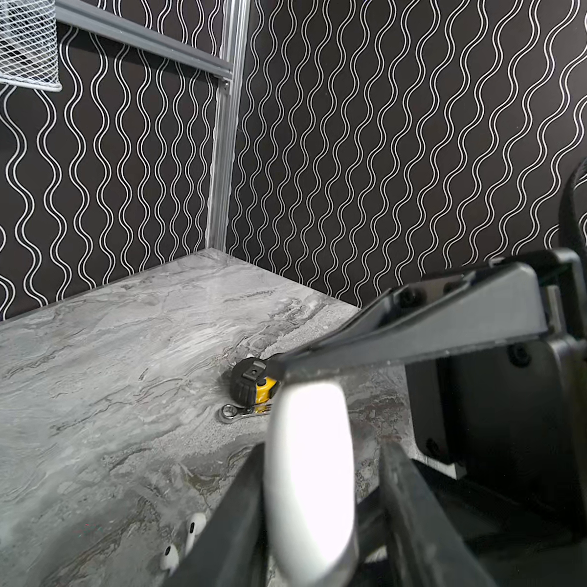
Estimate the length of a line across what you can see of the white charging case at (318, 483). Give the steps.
Real size ≈ 2.2 cm
Edge pixels: (264, 486), (355, 482)
Size in the image = √((355 − 264)² + (486 − 482)²) = 91 px
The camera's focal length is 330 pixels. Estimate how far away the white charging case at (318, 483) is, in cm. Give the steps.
Depth = focal length × real size / size in the image = 330 × 2.2 / 91 = 8.0 cm
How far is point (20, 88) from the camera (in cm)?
44.2
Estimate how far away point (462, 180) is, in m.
0.645
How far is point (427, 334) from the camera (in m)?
0.091
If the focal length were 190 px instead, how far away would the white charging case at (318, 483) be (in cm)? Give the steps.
Depth = focal length × real size / size in the image = 190 × 2.2 / 91 = 4.6 cm
